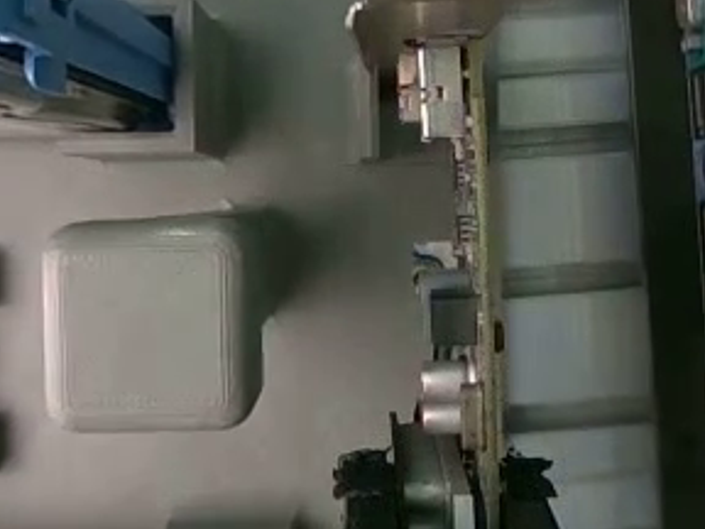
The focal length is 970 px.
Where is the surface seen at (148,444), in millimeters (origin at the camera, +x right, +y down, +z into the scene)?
(-57, 51, 277)

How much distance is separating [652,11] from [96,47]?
0.501 feet

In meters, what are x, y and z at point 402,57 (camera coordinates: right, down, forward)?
(0.008, -0.033, 0.153)

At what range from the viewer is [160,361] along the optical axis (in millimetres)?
133

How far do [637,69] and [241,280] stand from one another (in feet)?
0.53

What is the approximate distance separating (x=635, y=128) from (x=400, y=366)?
0.303ft

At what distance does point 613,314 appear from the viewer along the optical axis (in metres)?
0.28

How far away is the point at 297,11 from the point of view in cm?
26.7

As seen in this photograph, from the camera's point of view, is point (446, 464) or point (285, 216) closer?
point (446, 464)

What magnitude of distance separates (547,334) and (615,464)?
4.3 cm

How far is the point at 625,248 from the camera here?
275 millimetres

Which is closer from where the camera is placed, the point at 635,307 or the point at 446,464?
the point at 446,464

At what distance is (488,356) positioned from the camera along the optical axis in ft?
0.50

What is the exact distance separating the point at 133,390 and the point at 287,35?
0.16 m

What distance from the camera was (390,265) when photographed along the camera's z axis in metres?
0.27

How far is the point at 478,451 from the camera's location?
0.15 metres

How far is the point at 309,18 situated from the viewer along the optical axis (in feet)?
0.88

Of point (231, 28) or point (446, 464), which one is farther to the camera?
point (231, 28)

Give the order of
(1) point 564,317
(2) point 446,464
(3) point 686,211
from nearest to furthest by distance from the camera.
1. (2) point 446,464
2. (3) point 686,211
3. (1) point 564,317

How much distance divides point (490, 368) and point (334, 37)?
0.14 metres

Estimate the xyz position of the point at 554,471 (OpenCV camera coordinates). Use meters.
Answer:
(0.059, 0.060, 0.282)

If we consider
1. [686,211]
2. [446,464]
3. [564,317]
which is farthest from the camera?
[564,317]

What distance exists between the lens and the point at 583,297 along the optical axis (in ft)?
0.91
